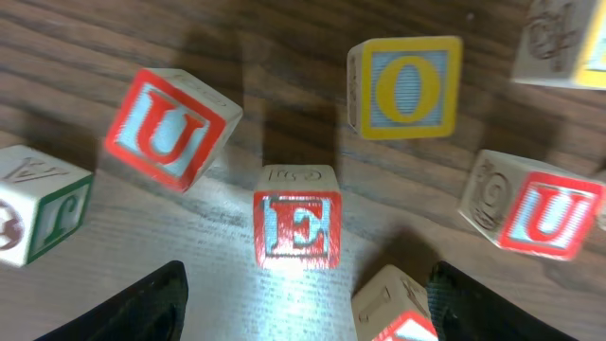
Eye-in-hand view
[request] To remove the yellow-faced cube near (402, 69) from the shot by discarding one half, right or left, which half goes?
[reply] right
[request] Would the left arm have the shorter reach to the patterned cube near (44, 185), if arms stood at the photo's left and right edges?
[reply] yes
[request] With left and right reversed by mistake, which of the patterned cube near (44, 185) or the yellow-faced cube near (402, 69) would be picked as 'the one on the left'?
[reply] the yellow-faced cube
